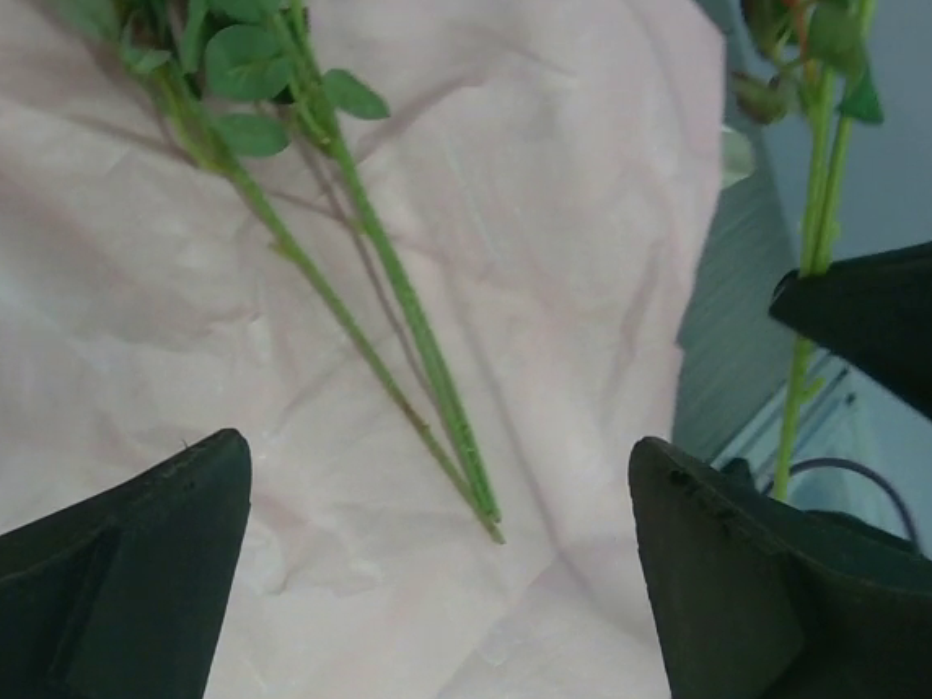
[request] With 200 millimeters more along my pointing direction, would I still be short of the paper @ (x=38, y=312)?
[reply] No
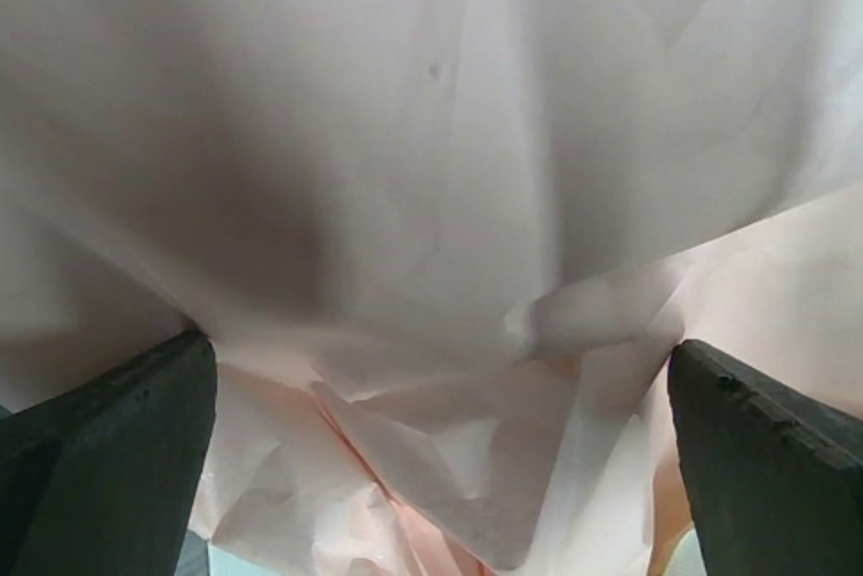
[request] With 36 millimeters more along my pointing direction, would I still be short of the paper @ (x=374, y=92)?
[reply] No
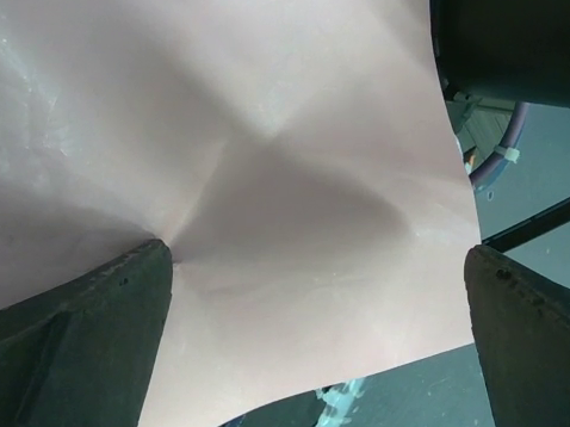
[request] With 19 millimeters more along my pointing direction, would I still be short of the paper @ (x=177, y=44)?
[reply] Yes
